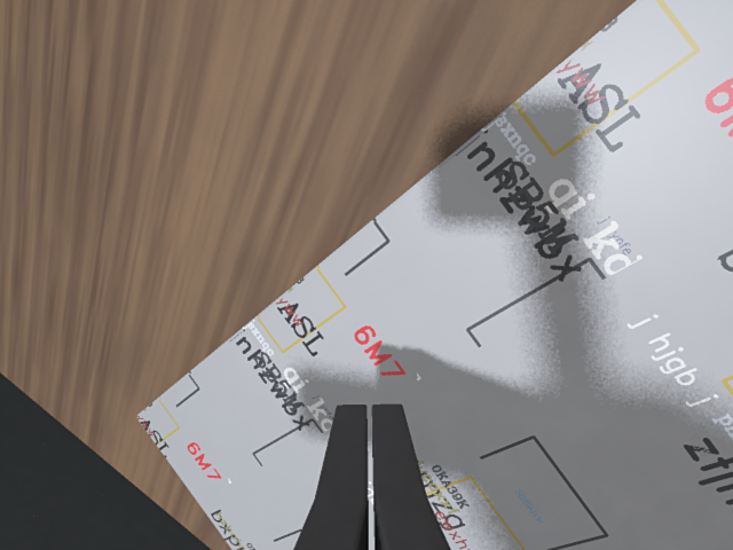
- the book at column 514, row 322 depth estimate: 116 mm
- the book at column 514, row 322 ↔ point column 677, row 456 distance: 52 mm
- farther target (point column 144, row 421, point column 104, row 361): Point column 104, row 361
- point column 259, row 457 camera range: 169 mm
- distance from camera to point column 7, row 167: 216 mm
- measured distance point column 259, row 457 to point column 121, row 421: 114 mm
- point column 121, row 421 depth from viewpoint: 236 mm
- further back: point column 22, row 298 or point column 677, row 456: Point column 22, row 298
